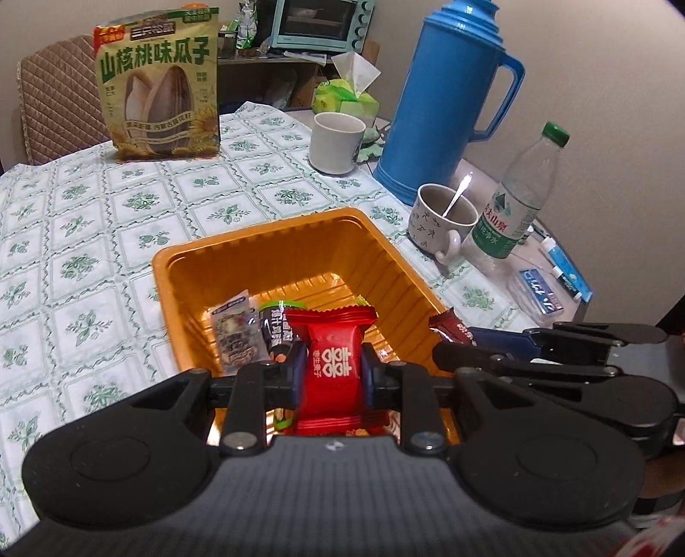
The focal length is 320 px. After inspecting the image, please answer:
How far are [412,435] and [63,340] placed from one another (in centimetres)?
32.4

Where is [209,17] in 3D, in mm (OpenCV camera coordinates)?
(-166, -337, 301)

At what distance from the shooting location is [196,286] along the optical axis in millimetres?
268

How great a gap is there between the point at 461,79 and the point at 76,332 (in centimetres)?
54.3

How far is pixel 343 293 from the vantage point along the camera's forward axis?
338 millimetres

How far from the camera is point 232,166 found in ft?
1.530

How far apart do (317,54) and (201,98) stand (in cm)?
91.7

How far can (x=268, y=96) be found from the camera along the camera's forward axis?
125.9 cm

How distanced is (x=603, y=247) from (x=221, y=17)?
63.33 inches

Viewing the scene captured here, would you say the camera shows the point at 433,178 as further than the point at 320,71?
No

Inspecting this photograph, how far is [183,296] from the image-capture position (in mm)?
250

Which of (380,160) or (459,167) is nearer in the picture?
(380,160)

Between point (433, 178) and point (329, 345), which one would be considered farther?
point (433, 178)

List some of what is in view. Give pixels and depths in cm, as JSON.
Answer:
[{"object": "seed bag", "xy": [159, 86], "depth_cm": 35.1}, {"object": "flask", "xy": [445, 94], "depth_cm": 37.3}, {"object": "candy", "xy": [332, 369], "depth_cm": 13.4}, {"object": "tray", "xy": [274, 244], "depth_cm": 29.6}, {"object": "tablecloth", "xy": [86, 240], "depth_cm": 30.9}]

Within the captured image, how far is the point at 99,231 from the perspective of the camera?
12.66 inches

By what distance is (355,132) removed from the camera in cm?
44.8

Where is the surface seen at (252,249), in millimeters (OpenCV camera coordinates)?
(-74, -20, 284)

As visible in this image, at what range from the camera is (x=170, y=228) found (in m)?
0.353
